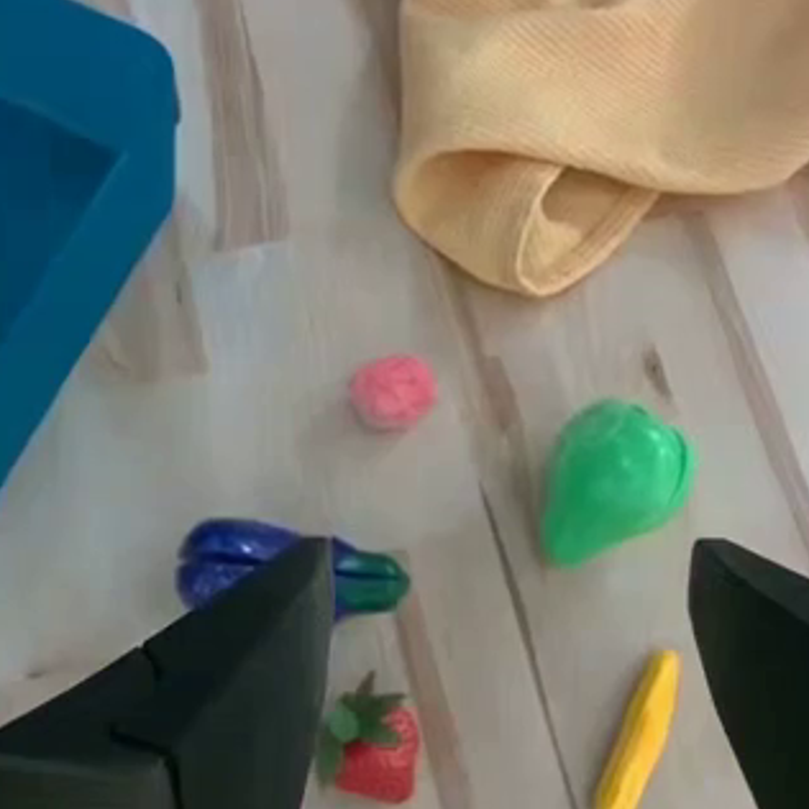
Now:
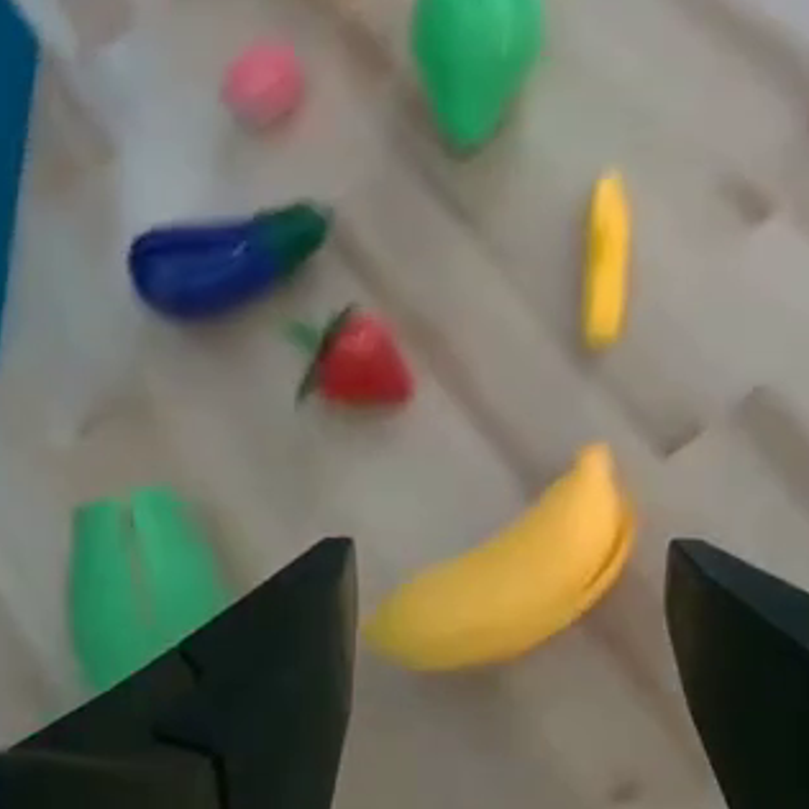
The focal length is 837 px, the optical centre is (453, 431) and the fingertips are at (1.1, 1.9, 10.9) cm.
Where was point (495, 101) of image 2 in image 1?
[600, 537]
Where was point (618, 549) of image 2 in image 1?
out of view
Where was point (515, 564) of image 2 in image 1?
out of view
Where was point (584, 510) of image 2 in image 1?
out of view
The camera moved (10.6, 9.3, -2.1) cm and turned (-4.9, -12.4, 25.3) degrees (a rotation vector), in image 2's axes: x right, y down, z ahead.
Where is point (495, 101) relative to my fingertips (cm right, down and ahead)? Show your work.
Match in image 1: (600, 537)
Lens distortion: small
Without the rotation = (600, 537) rotated by (4.9, 12.4, -25.3) degrees = (809, 353)
Shift in x = 809 - 495 = 314 px
Pixels from centre = 809 - 453 = 356 px
Depth = (focal length × move right - pixels from centre × move ahead) / shift = (837 × 10.6 - 356 × (-2.1)) / 314 = (8872.2 - (-747.6)) / 314 = 9619.8 / 314 = 30.6 cm
Right of the camera = (x - centre x) × depth / focal length = (495 - 453) × 30.6 / 837 = 1.5 cm
Down from the camera = (y - centre y) × depth / focal length = (101 - 431) × 30.6 / 837 = -12.1 cm
Offset = (right, down, depth) - fingertips = (1.5, -12.1, 30.6) - (1.1, 1.9, 10.9) = (0.4, -14.0, 19.7) cm
Between the fingers? no
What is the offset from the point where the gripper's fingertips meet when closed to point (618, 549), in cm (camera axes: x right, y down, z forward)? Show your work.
Match in image 1: out of view, so can't triangulate
Depth ≈ 26.2 cm
Right of the camera = (x - centre x) × depth / focal length = (618 - 453) × 26.2 / 837 = 5.2 cm
Down from the camera = (y - centre y) × depth / focal length = (549 - 431) × 26.2 / 837 = 3.7 cm
Offset = (right, down, depth) - fingertips = (5.2, 3.7, 26.2) - (1.1, 1.9, 10.9) = (4.1, 1.8, 15.3) cm
Between the fingers? no
